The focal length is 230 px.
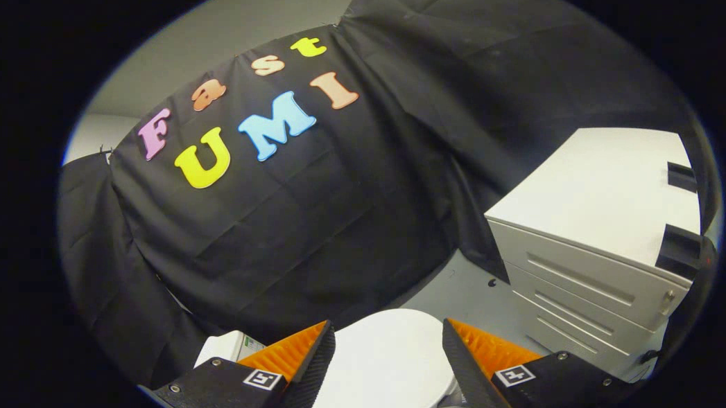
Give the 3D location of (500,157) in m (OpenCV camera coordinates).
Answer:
(0.551, -0.237, 0.792)

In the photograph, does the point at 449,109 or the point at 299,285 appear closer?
the point at 449,109

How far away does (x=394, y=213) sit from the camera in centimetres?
115.6

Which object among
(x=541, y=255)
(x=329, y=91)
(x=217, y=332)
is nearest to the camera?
(x=541, y=255)

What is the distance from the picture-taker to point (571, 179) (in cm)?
26.3

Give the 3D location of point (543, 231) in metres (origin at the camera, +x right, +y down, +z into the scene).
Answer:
(0.228, 0.033, 0.222)

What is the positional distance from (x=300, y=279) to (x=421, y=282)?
0.642 m

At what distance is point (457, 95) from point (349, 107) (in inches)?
22.64

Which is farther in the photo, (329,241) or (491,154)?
(329,241)

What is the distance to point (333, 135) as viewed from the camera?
112.6 centimetres

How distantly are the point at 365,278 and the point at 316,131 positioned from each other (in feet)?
2.944

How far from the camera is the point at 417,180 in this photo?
1205 millimetres

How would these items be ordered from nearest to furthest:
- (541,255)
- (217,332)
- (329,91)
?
(541,255), (217,332), (329,91)

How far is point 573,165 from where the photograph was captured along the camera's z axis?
0.952ft

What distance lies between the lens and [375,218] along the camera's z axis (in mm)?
1124

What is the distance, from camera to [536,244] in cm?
24.8

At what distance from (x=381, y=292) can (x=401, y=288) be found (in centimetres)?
11.4

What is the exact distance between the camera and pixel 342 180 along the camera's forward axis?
3.659ft

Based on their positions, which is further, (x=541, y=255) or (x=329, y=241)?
(x=329, y=241)

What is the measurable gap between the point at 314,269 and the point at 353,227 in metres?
0.306

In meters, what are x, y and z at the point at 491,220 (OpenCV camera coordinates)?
(0.214, 0.027, 0.335)

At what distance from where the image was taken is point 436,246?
1.196 m

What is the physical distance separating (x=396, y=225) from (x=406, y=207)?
12.4 cm
